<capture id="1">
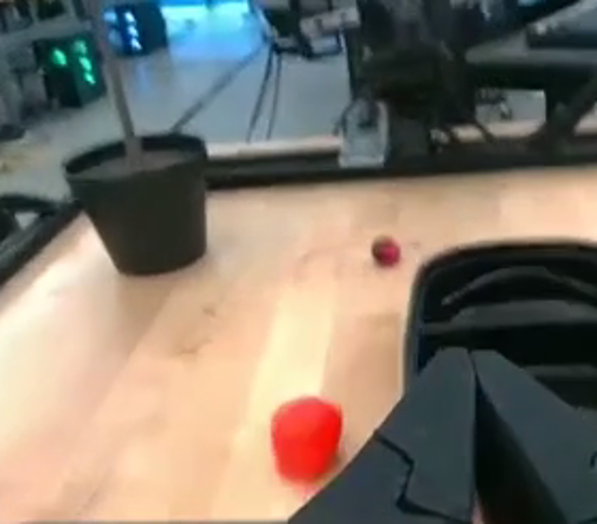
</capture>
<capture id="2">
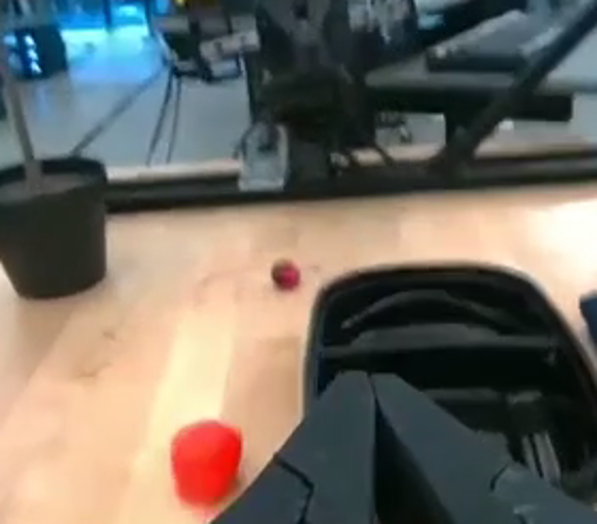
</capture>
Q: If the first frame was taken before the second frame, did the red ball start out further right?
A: yes
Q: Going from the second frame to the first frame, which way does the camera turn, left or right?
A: left
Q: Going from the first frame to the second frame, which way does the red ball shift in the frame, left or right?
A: left
